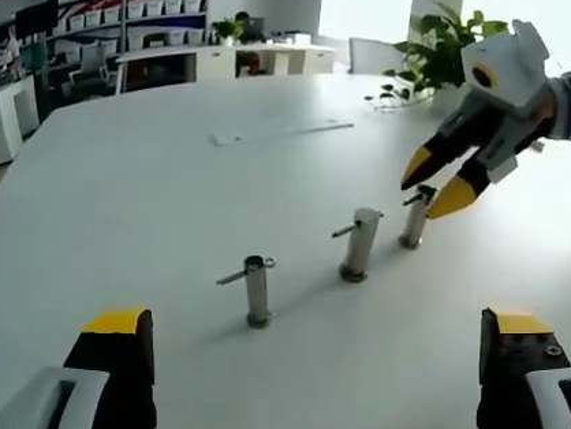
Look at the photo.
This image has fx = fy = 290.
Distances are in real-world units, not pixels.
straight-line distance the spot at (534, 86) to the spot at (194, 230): 345 mm
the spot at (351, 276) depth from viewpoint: 242 mm
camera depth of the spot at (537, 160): 528 mm
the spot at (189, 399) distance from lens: 152 mm
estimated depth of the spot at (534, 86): 152 mm
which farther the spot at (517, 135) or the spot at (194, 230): the spot at (194, 230)
